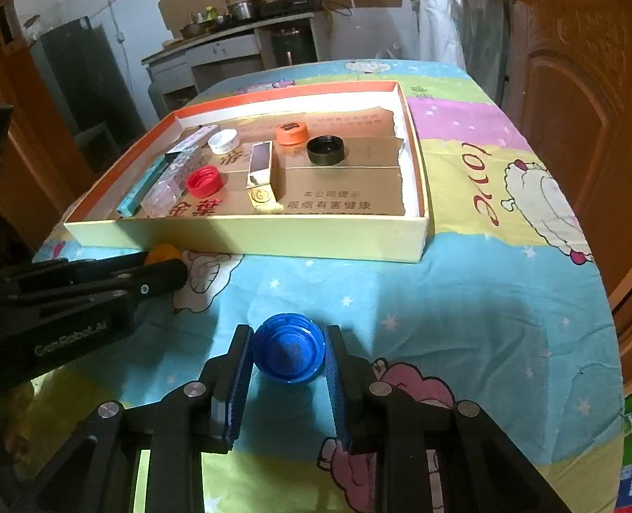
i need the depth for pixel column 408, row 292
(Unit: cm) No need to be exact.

Somewhere near 14 cm.

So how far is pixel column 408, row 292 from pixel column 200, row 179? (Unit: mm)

It comes to 189 mm.

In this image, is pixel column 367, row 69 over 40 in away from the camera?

no

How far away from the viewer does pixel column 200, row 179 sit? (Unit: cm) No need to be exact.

Depth: 23 cm.

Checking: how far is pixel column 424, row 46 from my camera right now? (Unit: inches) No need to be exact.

The camera is 41 in from pixel column 424, row 46.

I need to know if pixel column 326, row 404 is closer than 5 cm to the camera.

no

